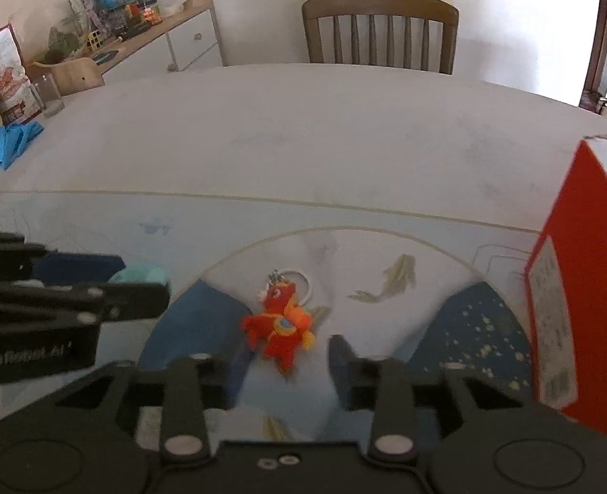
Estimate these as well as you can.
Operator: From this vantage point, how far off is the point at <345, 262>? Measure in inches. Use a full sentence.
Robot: The point at <345, 262> appears at a camera distance of 9.4 in.
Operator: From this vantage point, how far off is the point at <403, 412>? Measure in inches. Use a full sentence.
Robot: The point at <403, 412> appears at a camera distance of 2.7 in.
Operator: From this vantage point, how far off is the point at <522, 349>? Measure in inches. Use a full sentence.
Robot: The point at <522, 349> appears at a camera distance of 7.1 in.
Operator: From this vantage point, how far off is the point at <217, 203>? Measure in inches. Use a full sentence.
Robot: The point at <217, 203> appears at a camera distance of 11.4 in.
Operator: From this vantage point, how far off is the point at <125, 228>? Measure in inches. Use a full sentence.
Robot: The point at <125, 228> appears at a camera distance of 11.2 in.
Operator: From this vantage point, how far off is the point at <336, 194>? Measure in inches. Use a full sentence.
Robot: The point at <336, 194> appears at a camera distance of 11.1 in.
